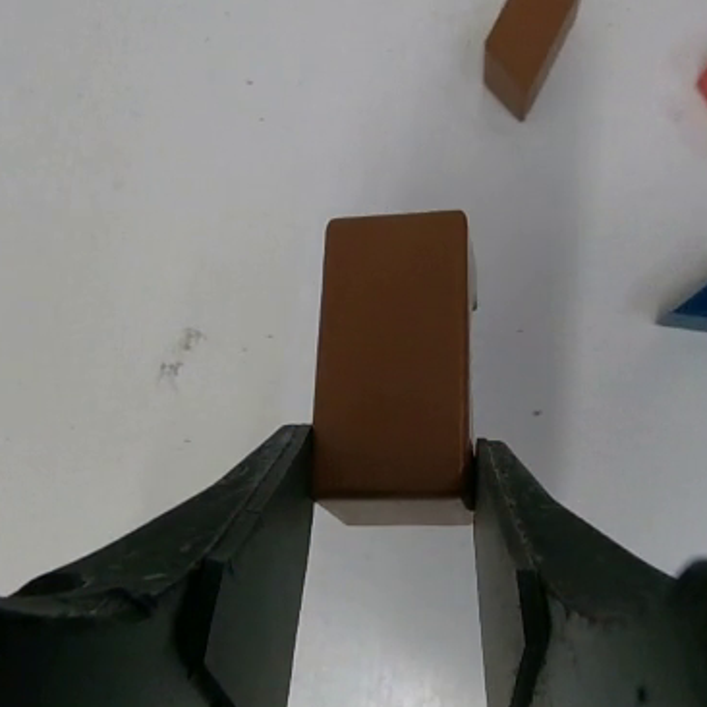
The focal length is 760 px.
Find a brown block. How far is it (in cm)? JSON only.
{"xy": [536, 16], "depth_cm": 29.1}
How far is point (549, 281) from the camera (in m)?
0.31
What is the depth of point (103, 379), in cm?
31.0
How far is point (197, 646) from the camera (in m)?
0.07
